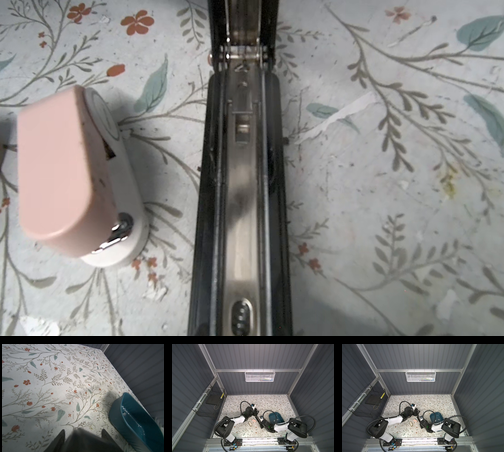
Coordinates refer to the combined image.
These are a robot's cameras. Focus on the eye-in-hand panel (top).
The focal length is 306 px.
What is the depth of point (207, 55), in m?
0.15
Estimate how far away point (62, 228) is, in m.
0.08
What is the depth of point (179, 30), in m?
0.16
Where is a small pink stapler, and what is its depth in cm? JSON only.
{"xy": [72, 181], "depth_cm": 9.0}
